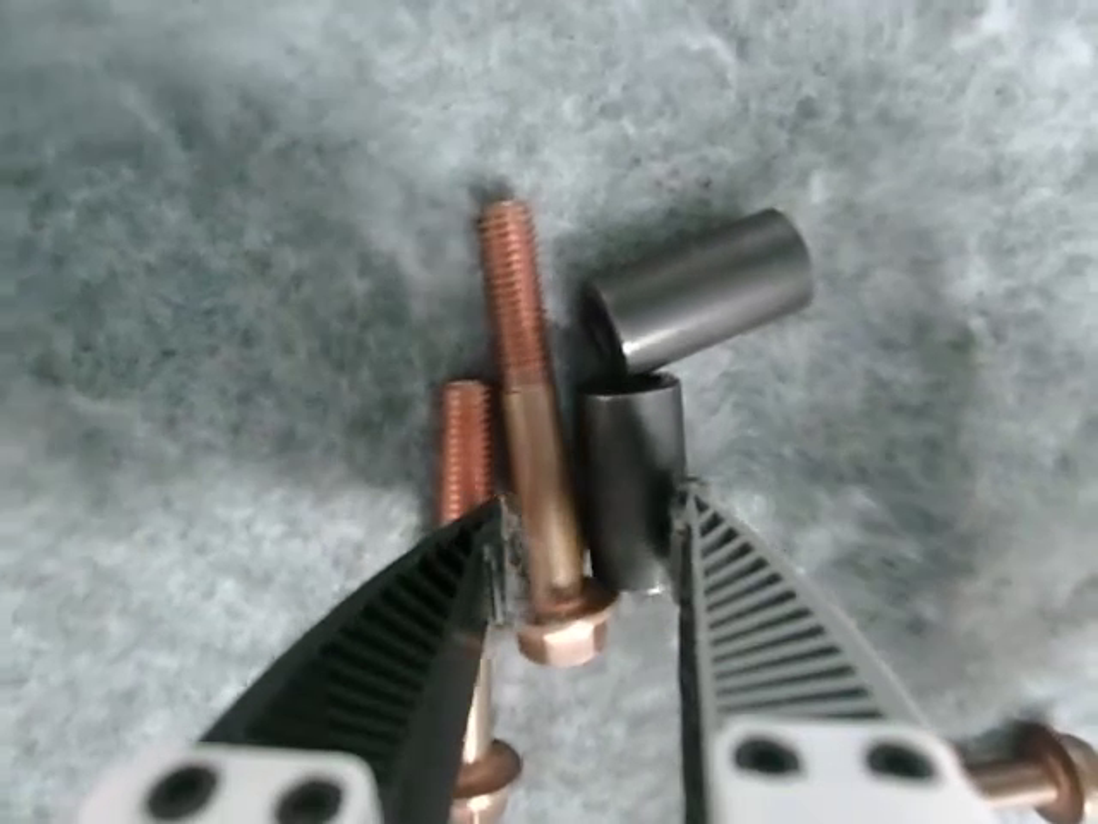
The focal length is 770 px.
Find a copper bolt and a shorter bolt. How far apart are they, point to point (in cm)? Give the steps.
Copper bolt: pixel (529, 464), depth ≈ 12.4 cm
Shorter bolt: pixel (465, 450), depth ≈ 12.5 cm
Offset across the image ≈ 1.1 cm
Depth offset = 12.5 - 12.4 = 0.1 cm
Distance = sqrt(offset across the image^2 + depth offset^2) = sqrt(1.1^2 + 0.1^2) = 1.1 cm
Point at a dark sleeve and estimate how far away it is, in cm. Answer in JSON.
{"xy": [632, 484], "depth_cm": 12.1}
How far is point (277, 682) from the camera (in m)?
0.09
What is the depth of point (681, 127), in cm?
12.7
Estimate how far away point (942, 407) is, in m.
0.14
